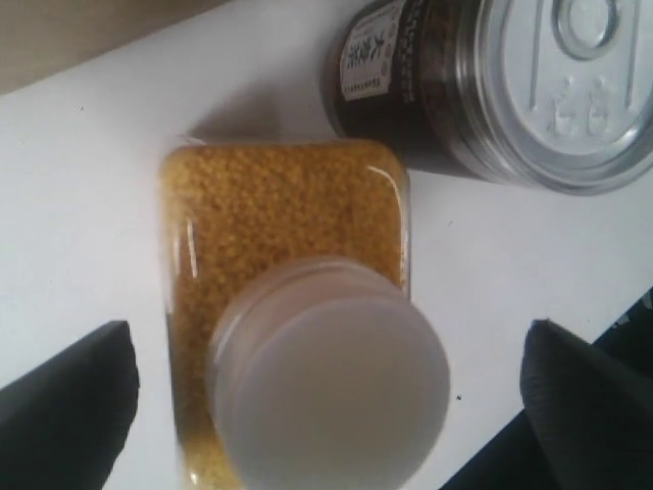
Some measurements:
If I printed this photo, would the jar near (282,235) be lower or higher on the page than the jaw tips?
higher
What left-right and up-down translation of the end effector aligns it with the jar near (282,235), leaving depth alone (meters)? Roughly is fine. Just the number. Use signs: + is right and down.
(-0.01, -0.03)
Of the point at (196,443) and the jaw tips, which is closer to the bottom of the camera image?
the point at (196,443)
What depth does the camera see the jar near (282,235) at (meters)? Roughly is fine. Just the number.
0.10
